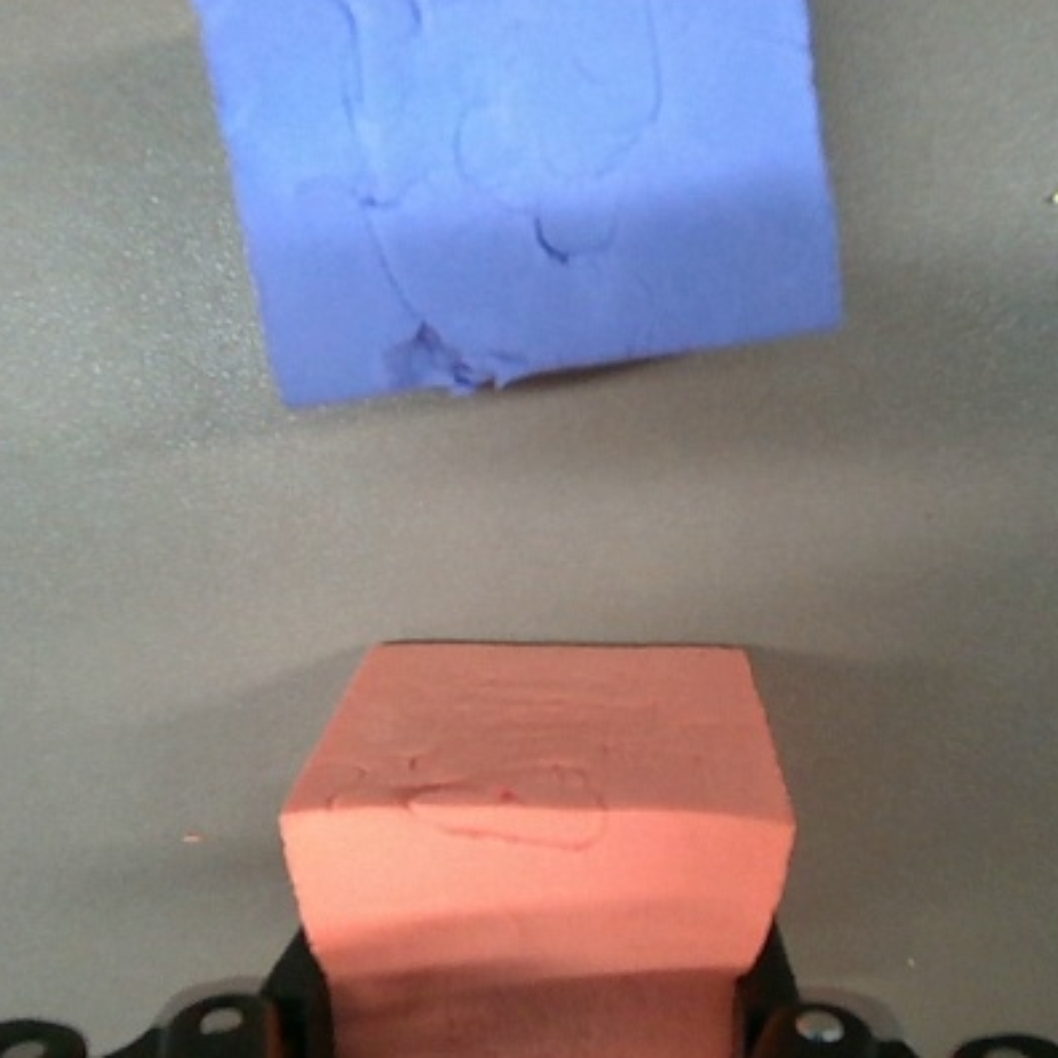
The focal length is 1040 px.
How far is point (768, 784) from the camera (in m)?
0.132
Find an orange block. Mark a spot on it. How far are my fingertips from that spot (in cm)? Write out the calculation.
Where the fingertips would meet: pixel (547, 972), depth ≈ 16.4 cm
Orange block: pixel (541, 834), depth ≈ 12.2 cm
Ahead = object depth − fingertip depth = 12.2 − 16.4 = -4.2 cm
Right of the fingertips ≈ 0.2 cm
Down from the fingertips ≈ -3.2 cm
Distance = √(ahead² + right² + down²) = √((-4.2)² + 0.2² + (-3.2)²) = 5.3 cm
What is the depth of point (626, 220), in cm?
10.7
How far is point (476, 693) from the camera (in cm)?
15.4
